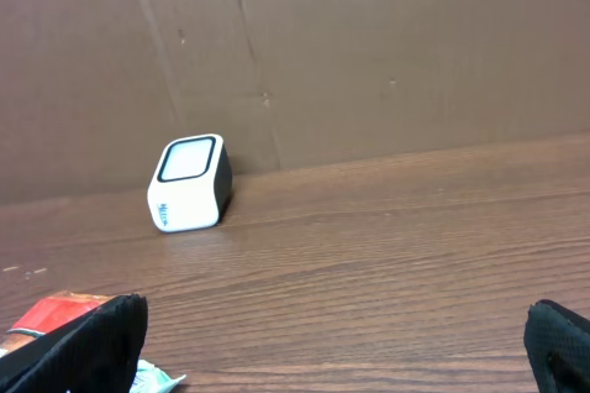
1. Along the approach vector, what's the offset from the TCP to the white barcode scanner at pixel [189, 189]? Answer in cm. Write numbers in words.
Thirty-eight centimetres
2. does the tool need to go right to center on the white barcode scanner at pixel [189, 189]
No
